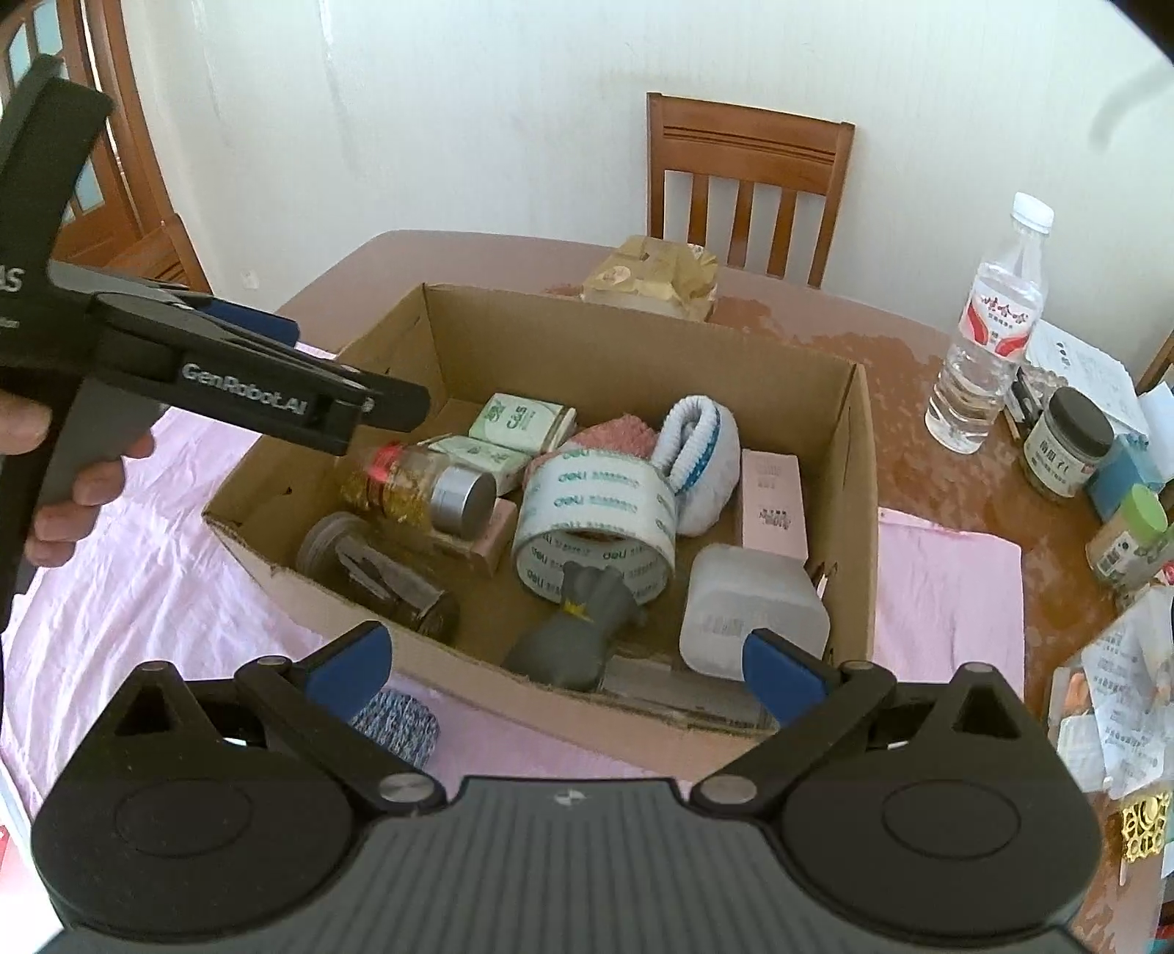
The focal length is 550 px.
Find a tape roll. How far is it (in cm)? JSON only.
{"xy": [593, 508], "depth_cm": 24.2}
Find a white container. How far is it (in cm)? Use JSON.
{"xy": [739, 591], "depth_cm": 21.2}
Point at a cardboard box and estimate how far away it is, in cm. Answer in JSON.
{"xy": [467, 343], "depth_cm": 35.9}
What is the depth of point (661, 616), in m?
0.285
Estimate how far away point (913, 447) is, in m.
0.377
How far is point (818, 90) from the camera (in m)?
0.685
